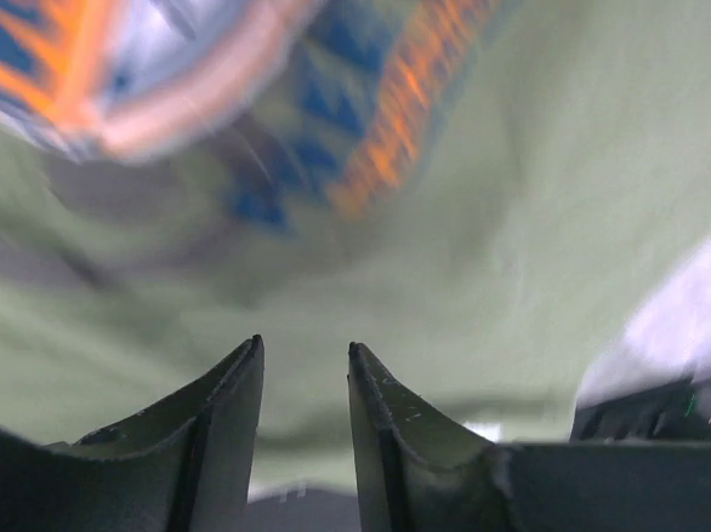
Where's the cloth @ (100,284) relative to the claw, left or right?
A. right
B. left
B
How far is it, along the gripper's heading, from the fingertips to the cloth @ (100,284) (meters)?
0.014 m
